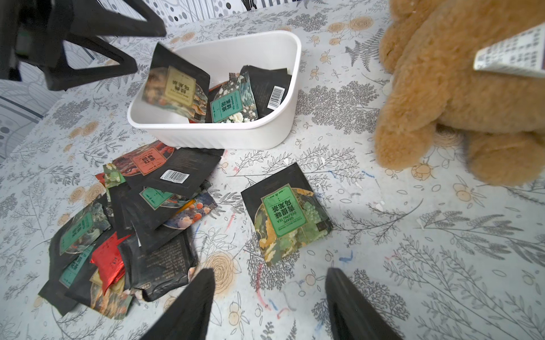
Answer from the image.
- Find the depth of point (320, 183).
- Its depth is about 22.3 cm.
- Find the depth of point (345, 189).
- Its depth is about 21.3 cm.
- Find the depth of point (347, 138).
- Its depth is about 24.2 cm.
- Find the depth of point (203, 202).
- Its depth is about 24.5 cm.
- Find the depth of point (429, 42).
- Its depth is about 13.4 cm.
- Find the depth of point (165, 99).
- Its depth is about 28.2 cm.
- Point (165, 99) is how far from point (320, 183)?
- Somewhere around 24.9 cm.
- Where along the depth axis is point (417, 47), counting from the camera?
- About 14.4 cm from the camera.
